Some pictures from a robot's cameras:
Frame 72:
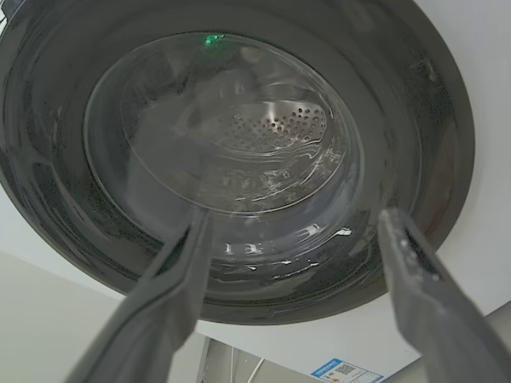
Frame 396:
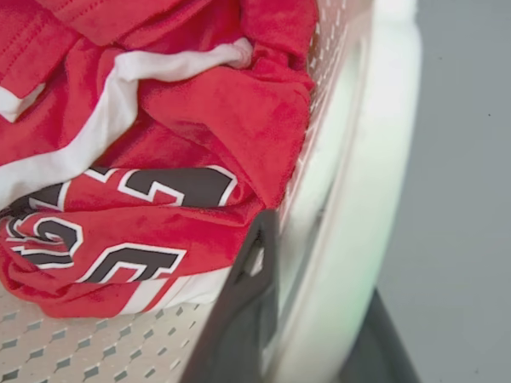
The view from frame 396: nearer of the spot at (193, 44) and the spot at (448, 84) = spot at (193, 44)
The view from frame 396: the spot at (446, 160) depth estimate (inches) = 17
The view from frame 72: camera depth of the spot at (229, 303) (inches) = 22
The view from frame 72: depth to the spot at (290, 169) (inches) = 21
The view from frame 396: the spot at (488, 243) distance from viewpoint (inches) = 16
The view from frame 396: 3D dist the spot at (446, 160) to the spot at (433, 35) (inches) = 5
